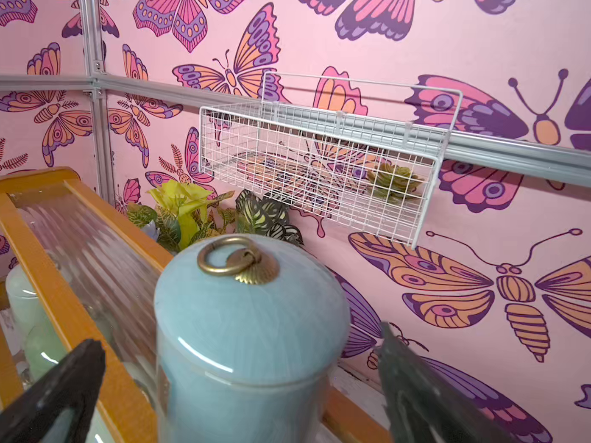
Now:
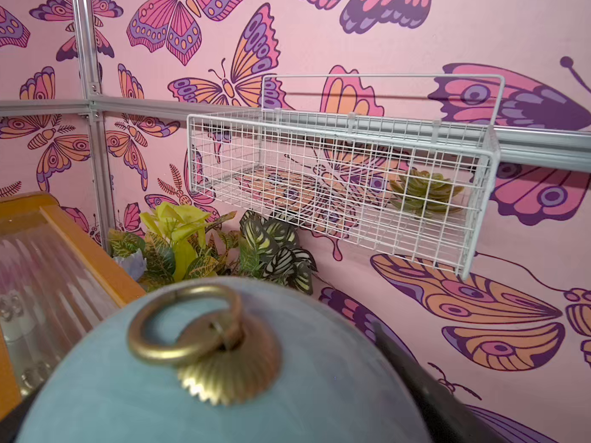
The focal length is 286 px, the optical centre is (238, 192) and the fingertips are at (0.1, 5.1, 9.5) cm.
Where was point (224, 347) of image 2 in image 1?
[254, 262]
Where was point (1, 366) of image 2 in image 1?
[70, 300]
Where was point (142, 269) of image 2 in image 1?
[155, 237]
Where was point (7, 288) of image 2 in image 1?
[50, 246]
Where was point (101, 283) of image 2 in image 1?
[132, 246]
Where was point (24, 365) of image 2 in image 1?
[80, 302]
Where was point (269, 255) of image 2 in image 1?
[264, 229]
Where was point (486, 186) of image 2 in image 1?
[431, 183]
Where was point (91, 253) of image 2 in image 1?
[118, 221]
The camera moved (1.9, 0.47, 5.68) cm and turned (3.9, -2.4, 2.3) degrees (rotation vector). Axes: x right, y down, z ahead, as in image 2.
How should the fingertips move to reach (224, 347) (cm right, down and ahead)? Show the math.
In image 1: (254, 262)
Lens distortion: small
With the camera's turn undone = (254, 262) rotated by (-3.9, 2.4, -2.3) degrees = (270, 282)
Disparity in y = 282 - 347 = -65 px
Pixels from centre = 282 - 192 = 90 px
Depth = (focal length * move down - pixels from centre * move ahead) / disparity = (286 * 0.47 - 90 * 5.68) / (-65) = (134.42 - 511.2) / (-65) = -376.78 / (-65) = 5.8 cm
Right of the camera: about -0.3 cm
Down from the camera: about 2.9 cm
From the fingertips = (right, down, depth) - fingertips = (-0.3, 2.9, 5.8) - (0.1, 5.1, 9.5) = (-0.4, -2.2, -3.7) cm
Would closing now pinch that exact spot? no
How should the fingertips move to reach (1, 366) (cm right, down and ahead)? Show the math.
In image 1: (70, 300)
Lens distortion: small
With the camera's turn undone = (70, 300) rotated by (-3.9, 2.4, -2.3) degrees = (86, 327)
Disparity in x = 86 - 1 = 85 px
Pixels from centre = 86 - 238 = -152 px
Depth = (focal length * move right - pixels from centre * move ahead) / disparity = (286 * 1.9 - (-152) * 5.68) / 85 = (543.4 - (-863.36)) / 85 = 1406.76 / 85 = 16.6 cm
Right of the camera: about -13.8 cm
Down from the camera: about 9.5 cm
From the fingertips = (right, down, depth) - fingertips = (-13.8, 9.5, 16.6) - (0.1, 5.1, 9.5) = (-13.9, 4.4, 7.1) cm
Would closing now pinch that exact spot? no
